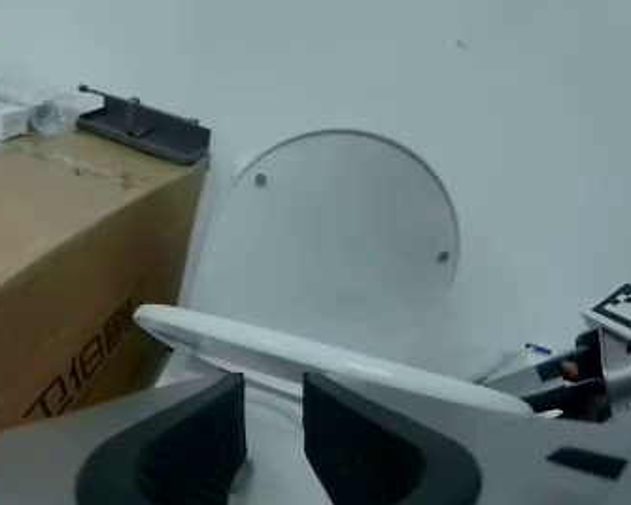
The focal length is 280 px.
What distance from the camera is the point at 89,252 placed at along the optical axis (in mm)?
261

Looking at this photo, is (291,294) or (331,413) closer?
(331,413)

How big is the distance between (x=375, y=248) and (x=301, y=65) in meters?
0.37

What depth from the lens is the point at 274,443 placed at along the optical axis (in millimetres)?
498

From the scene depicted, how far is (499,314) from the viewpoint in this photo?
28.94 inches

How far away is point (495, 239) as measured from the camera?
24.92 inches

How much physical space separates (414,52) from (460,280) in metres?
0.52

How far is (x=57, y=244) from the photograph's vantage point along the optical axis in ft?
0.67

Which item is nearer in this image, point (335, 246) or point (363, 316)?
point (335, 246)

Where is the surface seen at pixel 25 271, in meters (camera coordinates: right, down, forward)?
(-0.240, 0.020, 0.168)

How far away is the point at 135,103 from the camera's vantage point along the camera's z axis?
0.44 metres

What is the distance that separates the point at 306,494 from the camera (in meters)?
0.42

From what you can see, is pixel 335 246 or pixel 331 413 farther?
pixel 335 246

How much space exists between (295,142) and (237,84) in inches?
10.91

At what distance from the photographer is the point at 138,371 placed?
0.54 m

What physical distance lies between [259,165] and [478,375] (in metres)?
0.93

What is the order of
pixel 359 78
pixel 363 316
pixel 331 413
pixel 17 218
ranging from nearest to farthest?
pixel 331 413
pixel 17 218
pixel 363 316
pixel 359 78

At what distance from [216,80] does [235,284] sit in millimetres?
404

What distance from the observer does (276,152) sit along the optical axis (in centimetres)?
34.1

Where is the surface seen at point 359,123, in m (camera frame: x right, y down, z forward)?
(0.090, -0.248, 0.526)

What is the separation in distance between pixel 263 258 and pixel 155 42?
0.51 m

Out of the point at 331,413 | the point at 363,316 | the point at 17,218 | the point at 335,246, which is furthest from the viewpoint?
the point at 363,316

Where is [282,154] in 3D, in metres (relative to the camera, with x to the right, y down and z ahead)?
(-0.040, -0.123, 0.342)
